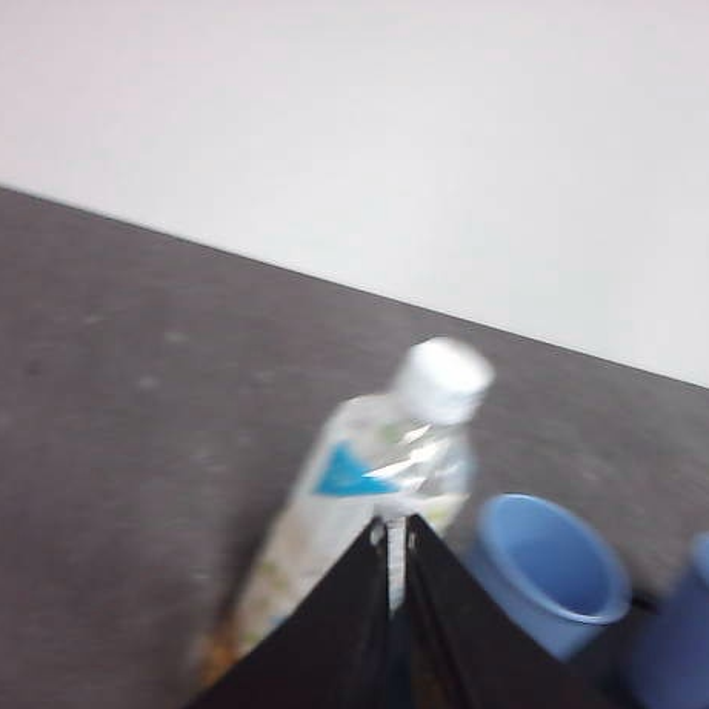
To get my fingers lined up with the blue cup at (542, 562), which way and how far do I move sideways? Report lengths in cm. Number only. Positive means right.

8.3

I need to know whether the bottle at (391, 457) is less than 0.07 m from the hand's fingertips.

no

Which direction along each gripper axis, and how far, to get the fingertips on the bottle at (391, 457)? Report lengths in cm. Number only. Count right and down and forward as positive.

(-0.3, 5.1, 12.8)

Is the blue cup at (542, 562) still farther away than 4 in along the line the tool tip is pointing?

yes

